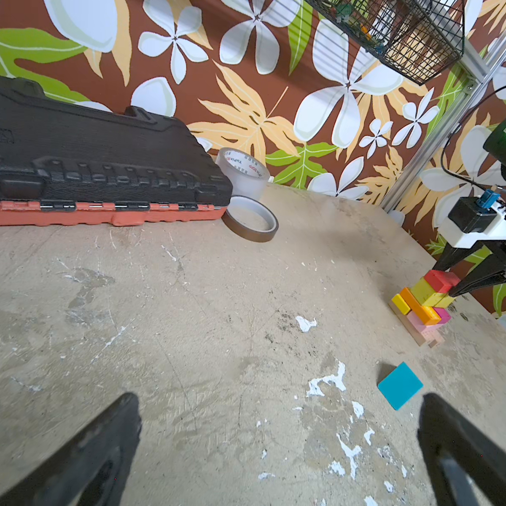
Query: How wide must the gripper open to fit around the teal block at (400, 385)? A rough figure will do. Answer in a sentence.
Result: My estimate is 0.04 meters.
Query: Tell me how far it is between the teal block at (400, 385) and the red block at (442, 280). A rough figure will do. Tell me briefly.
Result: Roughly 0.16 meters.
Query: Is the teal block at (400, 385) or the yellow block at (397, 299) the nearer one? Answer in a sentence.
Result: The teal block is the nearer one.
